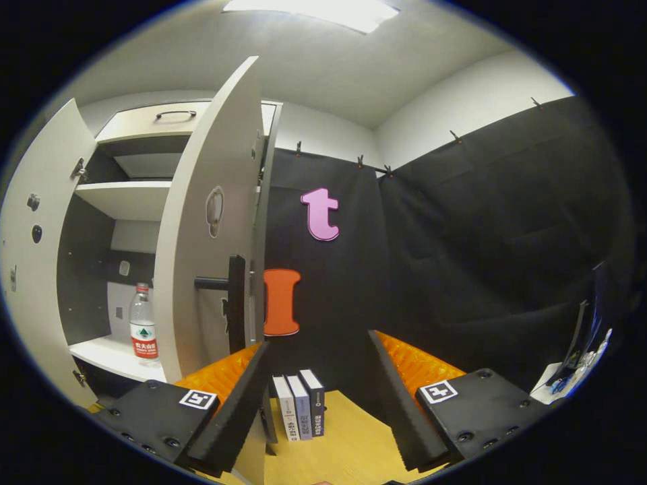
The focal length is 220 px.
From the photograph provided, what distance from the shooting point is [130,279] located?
495mm

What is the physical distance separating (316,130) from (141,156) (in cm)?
168.7

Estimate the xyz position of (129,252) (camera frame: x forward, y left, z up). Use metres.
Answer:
(0.507, 0.657, -0.034)

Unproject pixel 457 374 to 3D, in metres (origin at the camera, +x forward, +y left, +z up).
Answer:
(0.071, -0.068, -0.073)

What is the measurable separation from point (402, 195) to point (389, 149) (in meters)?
1.005

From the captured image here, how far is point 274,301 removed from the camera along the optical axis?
0.893 m

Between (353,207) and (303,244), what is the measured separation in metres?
0.384

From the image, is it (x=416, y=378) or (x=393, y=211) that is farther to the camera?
(x=393, y=211)

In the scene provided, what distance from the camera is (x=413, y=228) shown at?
107.0 cm

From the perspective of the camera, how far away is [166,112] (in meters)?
0.360

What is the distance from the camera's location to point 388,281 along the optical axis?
3.691ft

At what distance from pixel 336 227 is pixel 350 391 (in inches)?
41.05

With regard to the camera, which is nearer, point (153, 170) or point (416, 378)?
point (416, 378)

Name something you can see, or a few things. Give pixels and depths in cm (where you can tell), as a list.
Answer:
- tabletop [344,451]
- bottle [143,330]: 32.5 cm
- dark bar handle [236,301]

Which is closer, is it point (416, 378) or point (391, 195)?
point (416, 378)

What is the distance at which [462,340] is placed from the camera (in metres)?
0.727

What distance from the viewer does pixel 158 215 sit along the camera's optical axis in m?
0.501

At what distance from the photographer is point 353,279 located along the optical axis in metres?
1.068
